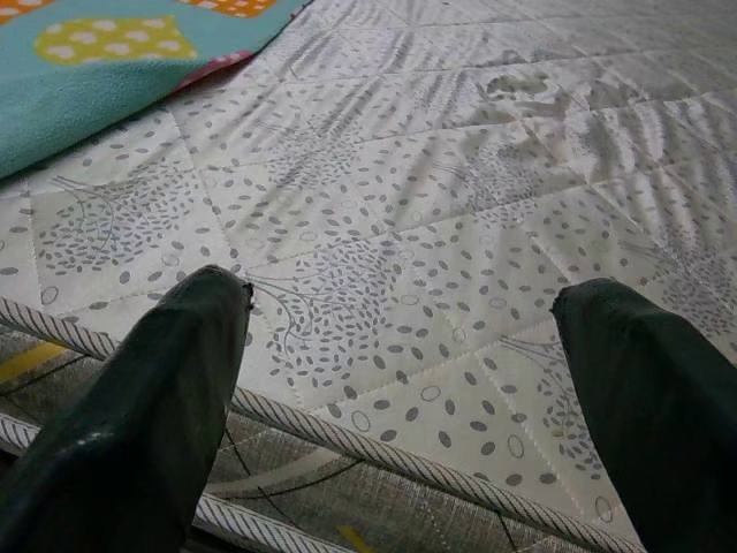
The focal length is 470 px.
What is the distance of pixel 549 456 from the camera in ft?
0.79

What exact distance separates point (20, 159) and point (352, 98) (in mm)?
256

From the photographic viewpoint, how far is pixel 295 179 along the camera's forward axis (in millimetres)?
341

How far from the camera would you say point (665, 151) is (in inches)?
17.97

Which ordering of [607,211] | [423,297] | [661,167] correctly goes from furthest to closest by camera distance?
[661,167], [607,211], [423,297]

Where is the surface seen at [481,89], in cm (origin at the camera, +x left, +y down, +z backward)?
(-11.4, -18.5, -47.2)

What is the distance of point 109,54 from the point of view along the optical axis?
396mm

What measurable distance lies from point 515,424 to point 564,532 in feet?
0.17

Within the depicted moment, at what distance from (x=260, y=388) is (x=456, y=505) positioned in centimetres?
11.0

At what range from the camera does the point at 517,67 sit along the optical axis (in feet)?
1.70

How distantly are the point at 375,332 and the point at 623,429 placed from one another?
0.20 metres

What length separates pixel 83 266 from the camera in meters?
0.26

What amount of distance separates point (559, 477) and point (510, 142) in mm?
289

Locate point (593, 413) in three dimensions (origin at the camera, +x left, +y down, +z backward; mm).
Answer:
(-43, 27, -88)

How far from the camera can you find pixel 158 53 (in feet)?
1.35

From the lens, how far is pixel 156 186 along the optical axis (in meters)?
0.31

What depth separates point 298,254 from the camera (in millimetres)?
297

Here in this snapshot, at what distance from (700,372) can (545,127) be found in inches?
16.92

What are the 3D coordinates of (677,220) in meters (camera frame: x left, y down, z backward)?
(-0.257, -0.043, -0.389)

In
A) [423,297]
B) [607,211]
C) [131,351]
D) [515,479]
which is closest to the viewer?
[131,351]

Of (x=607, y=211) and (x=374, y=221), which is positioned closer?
(x=374, y=221)

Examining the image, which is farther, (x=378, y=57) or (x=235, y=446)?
(x=378, y=57)

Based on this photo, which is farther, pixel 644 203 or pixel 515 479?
pixel 644 203
